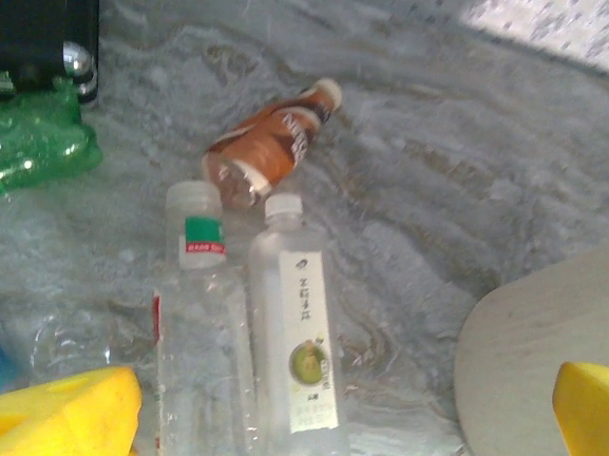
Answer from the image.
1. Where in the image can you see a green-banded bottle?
(196, 327)
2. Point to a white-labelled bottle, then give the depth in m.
(302, 359), 0.28 m
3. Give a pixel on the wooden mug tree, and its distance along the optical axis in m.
There isn't a wooden mug tree in this view.
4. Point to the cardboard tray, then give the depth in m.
This image doesn't seem to have a cardboard tray in it.
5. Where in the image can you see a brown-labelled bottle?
(272, 143)
